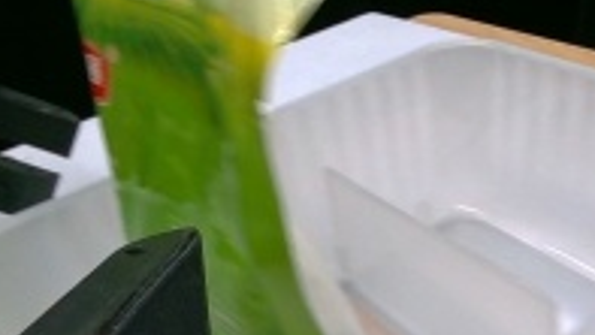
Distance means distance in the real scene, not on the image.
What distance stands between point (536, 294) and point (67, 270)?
6.23 inches

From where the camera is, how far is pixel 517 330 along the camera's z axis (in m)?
0.21

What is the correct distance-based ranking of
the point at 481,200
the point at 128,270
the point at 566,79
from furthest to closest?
the point at 481,200, the point at 566,79, the point at 128,270

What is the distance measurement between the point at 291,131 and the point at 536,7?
140.7cm

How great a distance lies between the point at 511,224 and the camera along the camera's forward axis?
0.32m

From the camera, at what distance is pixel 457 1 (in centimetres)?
157.6

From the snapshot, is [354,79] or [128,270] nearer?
[128,270]

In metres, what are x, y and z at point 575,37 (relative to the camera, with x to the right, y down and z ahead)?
(0.636, -0.299, 1.463)

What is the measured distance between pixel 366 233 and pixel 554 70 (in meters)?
0.10

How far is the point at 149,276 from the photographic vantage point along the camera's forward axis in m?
0.08

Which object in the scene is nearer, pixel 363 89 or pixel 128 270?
pixel 128 270

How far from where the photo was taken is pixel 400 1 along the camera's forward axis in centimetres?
149.9

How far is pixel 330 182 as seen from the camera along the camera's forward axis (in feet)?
0.92

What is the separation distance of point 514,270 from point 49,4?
0.92m

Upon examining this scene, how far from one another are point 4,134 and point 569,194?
268 millimetres

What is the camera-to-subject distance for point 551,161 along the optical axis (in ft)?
0.93

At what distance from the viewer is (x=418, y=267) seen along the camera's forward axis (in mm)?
251

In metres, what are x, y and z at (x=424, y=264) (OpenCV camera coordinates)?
(0.049, 0.037, 0.247)

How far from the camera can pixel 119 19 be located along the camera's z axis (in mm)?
175

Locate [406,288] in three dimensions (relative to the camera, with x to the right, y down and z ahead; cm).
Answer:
(4.6, 5.1, 26.9)

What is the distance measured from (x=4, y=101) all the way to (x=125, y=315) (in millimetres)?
290

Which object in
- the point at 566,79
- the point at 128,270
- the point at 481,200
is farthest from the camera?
the point at 481,200
